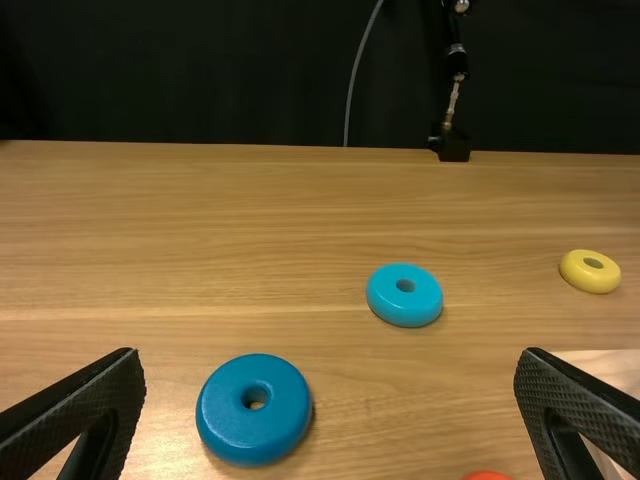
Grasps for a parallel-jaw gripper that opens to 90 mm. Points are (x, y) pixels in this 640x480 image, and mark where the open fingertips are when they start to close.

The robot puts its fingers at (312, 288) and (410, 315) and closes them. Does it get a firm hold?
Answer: No

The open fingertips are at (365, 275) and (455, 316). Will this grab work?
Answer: Yes

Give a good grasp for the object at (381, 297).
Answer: [[354, 287], [453, 313]]

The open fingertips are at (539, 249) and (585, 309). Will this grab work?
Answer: No

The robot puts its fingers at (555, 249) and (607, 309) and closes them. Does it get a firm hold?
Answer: Yes

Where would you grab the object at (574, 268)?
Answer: [[547, 259], [628, 295]]

